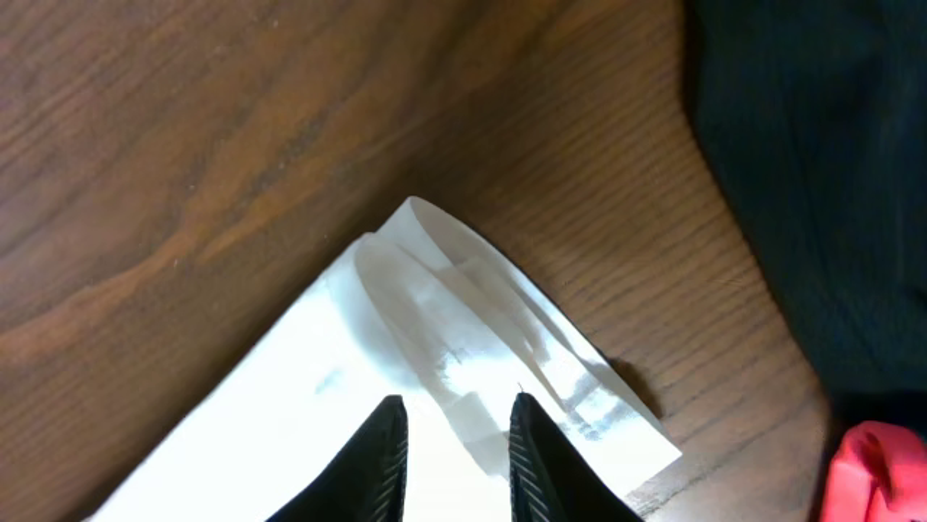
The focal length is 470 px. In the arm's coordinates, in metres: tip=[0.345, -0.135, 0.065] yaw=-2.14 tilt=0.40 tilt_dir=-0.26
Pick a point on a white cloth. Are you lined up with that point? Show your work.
White cloth: pixel (423, 324)
Going straight down, the gripper lands at: (485, 352)
Error right in the image: about -0.022 m
Error up in the image: about 0.010 m
Image right, in the arm's axes = (cos(yaw), sin(yaw)) = (cos(-2.14), sin(-2.14)) = (-0.539, -0.842)
Image up, in the arm's axes = (-sin(yaw), cos(yaw)) = (0.842, -0.539)
Move = error right * image right + error up * image up = -0.022 * (-0.539, -0.842) + 0.010 * (0.842, -0.539) = (0.020, 0.013) m
New position = tip + move = (0.345, -0.135) + (0.020, 0.013) = (0.365, -0.122) m
Distance to move = sqrt(0.020^2 + 0.013^2) = 0.024 m
Lined up (within 0.02 m)? 0.024 >= 0.02, so no
